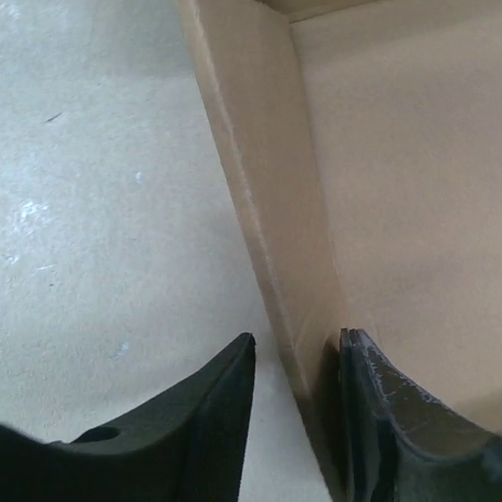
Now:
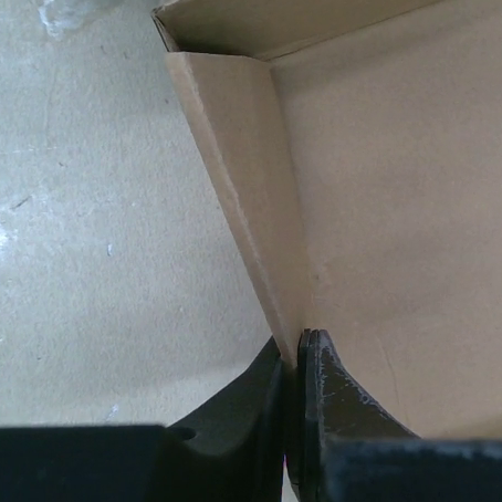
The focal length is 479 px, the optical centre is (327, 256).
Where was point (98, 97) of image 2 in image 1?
[144, 20]
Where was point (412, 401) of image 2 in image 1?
[425, 368]
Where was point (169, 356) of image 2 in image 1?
[186, 297]
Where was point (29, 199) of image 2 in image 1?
[61, 115]
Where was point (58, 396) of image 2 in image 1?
[66, 327]
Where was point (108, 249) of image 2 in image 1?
[136, 177]
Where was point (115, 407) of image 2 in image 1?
[125, 345]
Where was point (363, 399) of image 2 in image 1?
on the gripper
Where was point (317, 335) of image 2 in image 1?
on the gripper
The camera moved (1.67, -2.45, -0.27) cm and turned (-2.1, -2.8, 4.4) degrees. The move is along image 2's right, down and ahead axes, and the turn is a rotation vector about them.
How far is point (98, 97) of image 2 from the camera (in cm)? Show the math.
In image 1: (144, 20)
Lens distortion: small
With the camera's turn undone = (144, 20) rotated by (2.1, 2.8, -4.4) degrees = (149, 16)
Parallax in y = 16 - 97 = -81 px
Pixels from centre = 16 - 256 = -240 px
Depth = (focal length · move down - pixels from centre · move ahead) / parallax = (479 · (-2.45) - (-240) · (-0.27)) / (-81) = (-1173.55 - 64.8) / (-81) = -1238.35 / (-81) = 15.3 cm
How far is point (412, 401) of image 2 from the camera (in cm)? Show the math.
In image 1: (425, 368)
Lens distortion: small
With the camera's turn undone = (425, 368) rotated by (2.1, 2.8, -4.4) degrees = (456, 342)
Parallax in y = 342 - 401 = -59 px
Pixels from centre = 342 - 256 = 86 px
Depth = (focal length · move down - pixels from centre · move ahead) / parallax = (479 · (-2.45) - 86 · (-0.27)) / (-59) = (-1173.55 - (-23.22)) / (-59) = -1150.33 / (-59) = 19.5 cm
